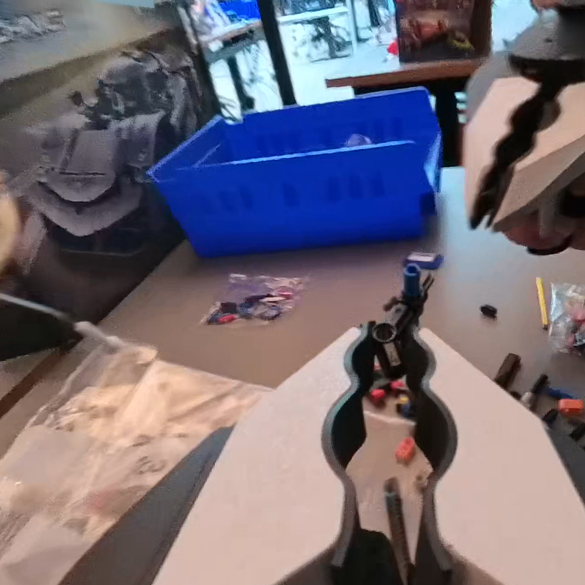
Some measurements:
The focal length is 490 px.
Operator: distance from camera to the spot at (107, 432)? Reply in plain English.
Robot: Roughly 331 mm from the viewpoint.
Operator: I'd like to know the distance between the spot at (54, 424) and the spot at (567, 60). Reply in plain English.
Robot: I get 382 mm.
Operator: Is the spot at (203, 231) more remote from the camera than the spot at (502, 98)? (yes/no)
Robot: Yes
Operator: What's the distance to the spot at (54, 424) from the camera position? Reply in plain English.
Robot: Around 366 mm.
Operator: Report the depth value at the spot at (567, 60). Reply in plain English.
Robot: About 241 mm from the camera.
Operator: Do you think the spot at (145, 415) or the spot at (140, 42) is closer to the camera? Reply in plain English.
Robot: The spot at (145, 415), by the look of it.
